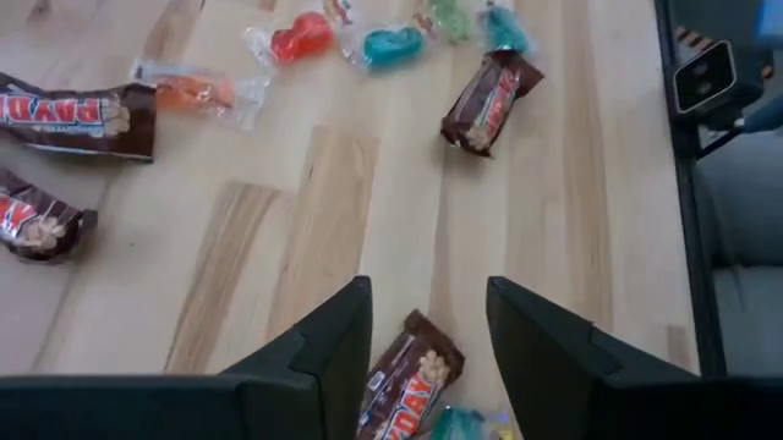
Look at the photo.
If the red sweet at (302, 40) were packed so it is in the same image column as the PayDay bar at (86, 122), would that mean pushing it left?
Yes.
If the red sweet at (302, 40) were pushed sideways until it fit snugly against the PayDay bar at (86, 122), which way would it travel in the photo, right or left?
Left.
